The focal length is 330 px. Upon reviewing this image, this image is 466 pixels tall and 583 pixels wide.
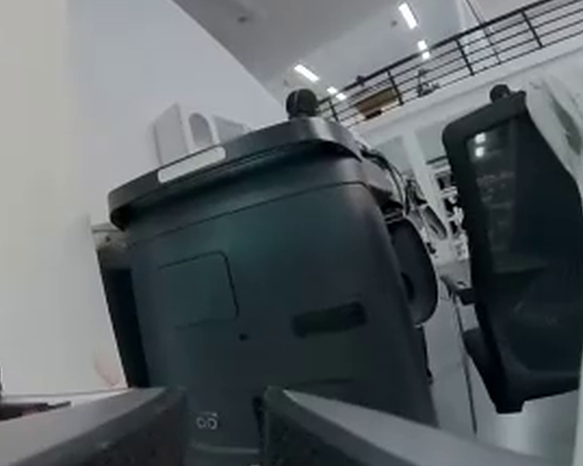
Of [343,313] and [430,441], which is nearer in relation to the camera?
[430,441]

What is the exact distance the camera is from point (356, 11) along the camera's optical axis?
513.4 cm

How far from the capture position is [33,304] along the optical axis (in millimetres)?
446

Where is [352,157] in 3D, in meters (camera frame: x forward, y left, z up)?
(0.583, -0.110, 0.135)

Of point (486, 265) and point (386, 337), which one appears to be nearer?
point (386, 337)

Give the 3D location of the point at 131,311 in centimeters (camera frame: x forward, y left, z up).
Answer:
(77.4, 41.3, -20.8)

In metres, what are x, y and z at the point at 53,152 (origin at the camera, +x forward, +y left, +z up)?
(0.530, 0.465, 0.162)

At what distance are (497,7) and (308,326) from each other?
20.305ft

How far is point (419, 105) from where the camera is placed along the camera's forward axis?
16.558 feet

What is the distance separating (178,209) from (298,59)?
20.449ft

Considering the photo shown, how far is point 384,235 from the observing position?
590 millimetres

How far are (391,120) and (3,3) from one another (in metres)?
5.52

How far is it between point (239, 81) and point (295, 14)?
11.252 feet

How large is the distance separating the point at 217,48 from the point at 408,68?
3.94 metres

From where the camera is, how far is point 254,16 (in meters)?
5.44

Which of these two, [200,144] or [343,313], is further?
[200,144]

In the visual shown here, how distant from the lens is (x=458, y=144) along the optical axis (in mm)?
575

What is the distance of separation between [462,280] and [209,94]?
95.58 inches

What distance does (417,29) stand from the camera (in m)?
5.23

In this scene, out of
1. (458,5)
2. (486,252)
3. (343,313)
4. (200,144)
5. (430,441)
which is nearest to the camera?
(430,441)

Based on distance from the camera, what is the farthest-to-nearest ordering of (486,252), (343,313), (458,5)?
(458,5)
(486,252)
(343,313)

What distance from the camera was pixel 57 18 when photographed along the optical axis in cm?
57.6

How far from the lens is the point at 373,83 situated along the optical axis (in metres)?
5.75
